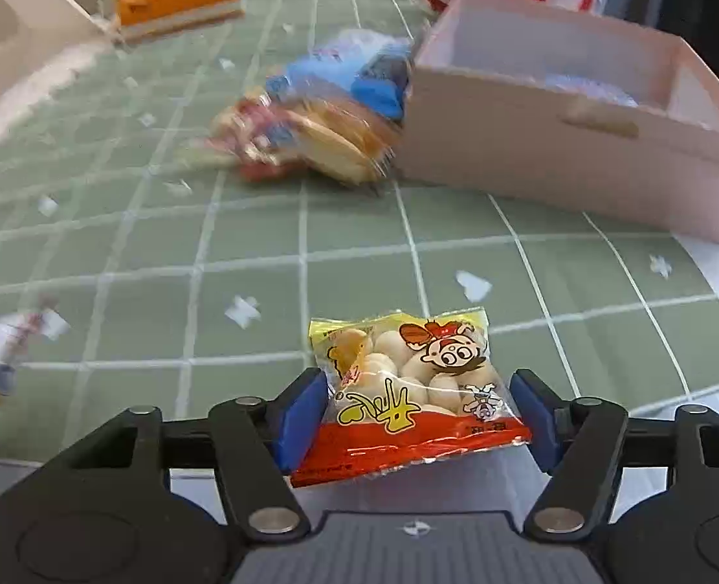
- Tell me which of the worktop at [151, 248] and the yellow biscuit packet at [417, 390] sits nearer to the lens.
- the yellow biscuit packet
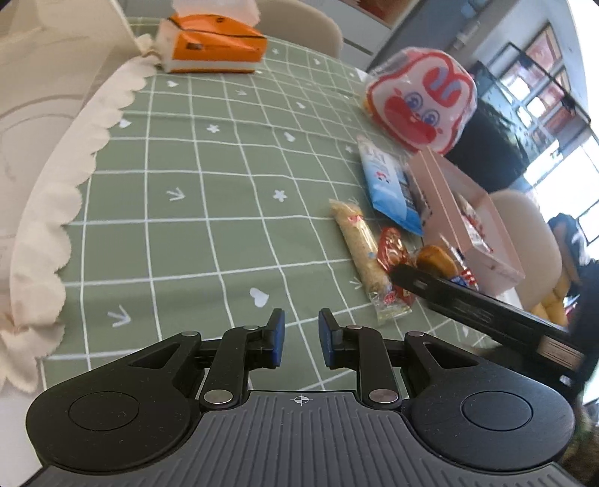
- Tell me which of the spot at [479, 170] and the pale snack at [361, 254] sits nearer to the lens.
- the pale snack at [361, 254]
